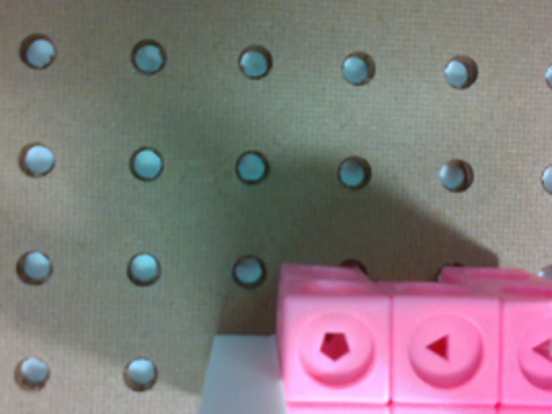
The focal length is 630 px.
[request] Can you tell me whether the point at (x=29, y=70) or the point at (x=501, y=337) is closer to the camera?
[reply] The point at (x=501, y=337)
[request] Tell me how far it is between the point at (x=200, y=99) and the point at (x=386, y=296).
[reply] Roughly 6.1 centimetres
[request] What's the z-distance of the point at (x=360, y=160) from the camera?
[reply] Roughly 14.6 centimetres
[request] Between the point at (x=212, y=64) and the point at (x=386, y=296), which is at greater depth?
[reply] The point at (x=212, y=64)
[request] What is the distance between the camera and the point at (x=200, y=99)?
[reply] Roughly 14.1 centimetres
